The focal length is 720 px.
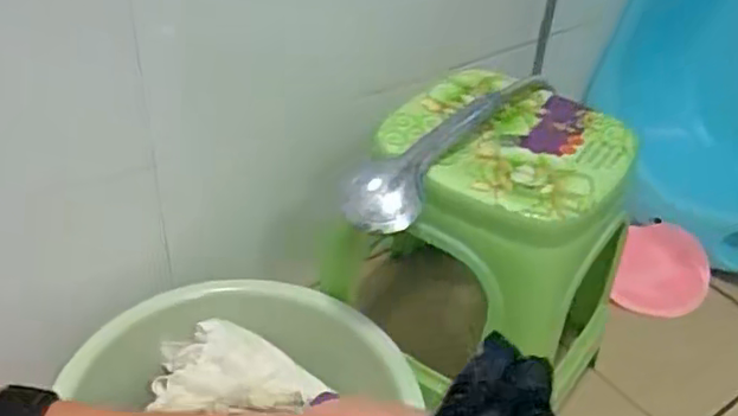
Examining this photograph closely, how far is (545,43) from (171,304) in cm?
63.3

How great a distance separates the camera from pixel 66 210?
79.7 cm

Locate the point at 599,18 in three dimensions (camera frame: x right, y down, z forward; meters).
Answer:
(0.327, -0.266, 1.076)

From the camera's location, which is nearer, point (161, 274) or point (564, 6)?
point (161, 274)

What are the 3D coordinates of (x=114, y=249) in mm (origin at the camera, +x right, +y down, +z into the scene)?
(-301, 50, 841)

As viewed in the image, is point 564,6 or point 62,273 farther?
point 564,6

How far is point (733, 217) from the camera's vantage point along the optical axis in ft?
3.552

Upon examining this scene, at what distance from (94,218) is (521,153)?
475 mm

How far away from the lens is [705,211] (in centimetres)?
109.8

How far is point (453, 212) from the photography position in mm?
694

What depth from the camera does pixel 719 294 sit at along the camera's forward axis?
1.084 meters

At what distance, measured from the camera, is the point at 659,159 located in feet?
3.642

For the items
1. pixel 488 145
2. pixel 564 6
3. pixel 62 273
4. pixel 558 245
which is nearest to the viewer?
pixel 558 245

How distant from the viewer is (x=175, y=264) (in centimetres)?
87.7

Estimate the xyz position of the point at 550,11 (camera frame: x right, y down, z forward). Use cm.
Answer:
(24.6, -26.6, 103.3)

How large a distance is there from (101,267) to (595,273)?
0.587m

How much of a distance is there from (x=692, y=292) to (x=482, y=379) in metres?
0.978

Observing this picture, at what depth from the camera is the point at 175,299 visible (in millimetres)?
833

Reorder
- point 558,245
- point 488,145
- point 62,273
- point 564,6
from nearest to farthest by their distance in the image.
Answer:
1. point 558,245
2. point 488,145
3. point 62,273
4. point 564,6

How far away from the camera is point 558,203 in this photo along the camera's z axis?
0.682 metres

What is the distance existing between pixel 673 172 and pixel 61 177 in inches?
33.41
